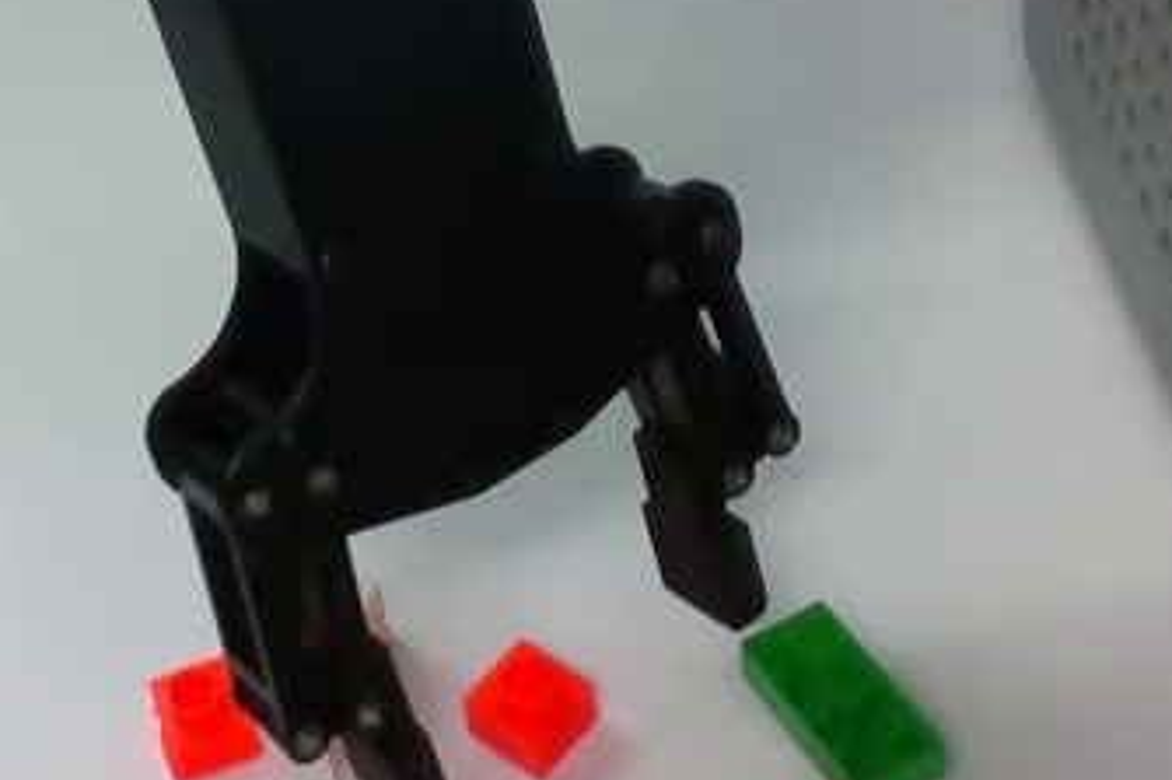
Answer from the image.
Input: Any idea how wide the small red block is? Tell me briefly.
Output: The width of the small red block is 1.9 cm.
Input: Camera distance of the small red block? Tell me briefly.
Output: In camera coordinates, the small red block has a depth of 34.0 cm.
